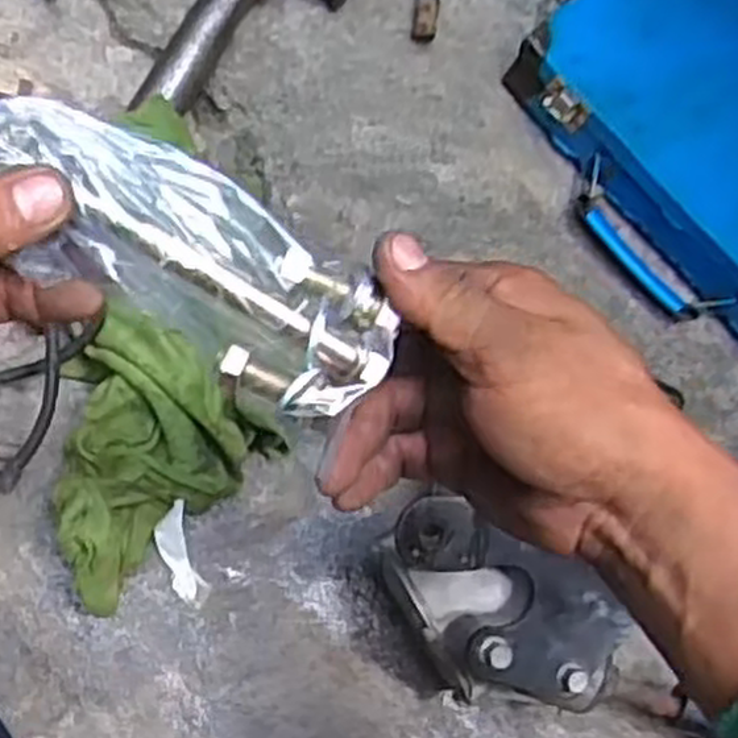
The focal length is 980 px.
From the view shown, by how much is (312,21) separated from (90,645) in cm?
45.5

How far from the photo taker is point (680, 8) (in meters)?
0.773

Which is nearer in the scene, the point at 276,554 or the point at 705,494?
the point at 705,494

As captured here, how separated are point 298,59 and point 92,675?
1.455 ft

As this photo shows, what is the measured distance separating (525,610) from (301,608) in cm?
15.7

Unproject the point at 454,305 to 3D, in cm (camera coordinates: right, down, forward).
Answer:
(2.6, -1.9, 33.5)

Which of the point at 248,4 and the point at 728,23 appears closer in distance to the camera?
the point at 248,4

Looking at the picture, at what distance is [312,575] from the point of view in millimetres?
654

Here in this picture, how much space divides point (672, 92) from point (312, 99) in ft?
0.801

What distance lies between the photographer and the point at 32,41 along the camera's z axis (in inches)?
28.14

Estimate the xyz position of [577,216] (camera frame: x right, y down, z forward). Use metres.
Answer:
(0.143, -0.102, 0.748)

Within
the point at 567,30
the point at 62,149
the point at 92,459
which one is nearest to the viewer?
the point at 62,149

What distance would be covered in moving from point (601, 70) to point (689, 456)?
0.466 meters

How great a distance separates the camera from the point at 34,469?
627 mm

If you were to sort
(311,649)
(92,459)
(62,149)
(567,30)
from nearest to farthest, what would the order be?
(62,149), (92,459), (311,649), (567,30)

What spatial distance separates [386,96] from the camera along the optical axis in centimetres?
73.1

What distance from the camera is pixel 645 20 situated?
75.6cm

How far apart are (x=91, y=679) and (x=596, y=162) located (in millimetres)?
493

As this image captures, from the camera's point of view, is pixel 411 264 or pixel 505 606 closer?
pixel 411 264

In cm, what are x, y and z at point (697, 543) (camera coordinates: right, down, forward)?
(10.0, 5.5, 31.4)

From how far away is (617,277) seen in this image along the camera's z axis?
0.745 m

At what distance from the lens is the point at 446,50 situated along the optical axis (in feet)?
2.471

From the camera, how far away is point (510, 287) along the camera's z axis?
351mm
